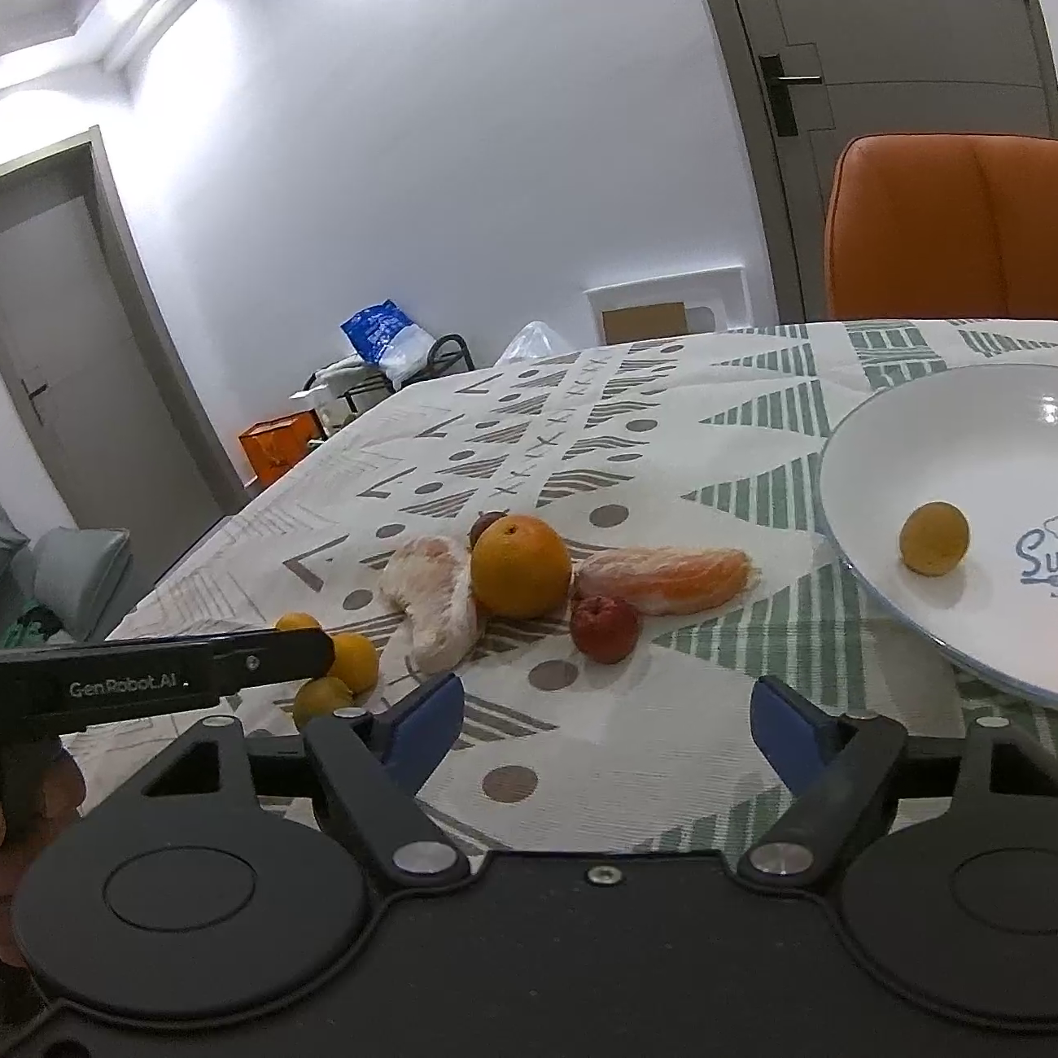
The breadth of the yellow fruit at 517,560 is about 4.0 cm.
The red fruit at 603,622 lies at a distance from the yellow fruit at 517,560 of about 4.6 cm.
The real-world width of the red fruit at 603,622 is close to 2.4 cm.
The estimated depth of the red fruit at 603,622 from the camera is 20.9 cm.
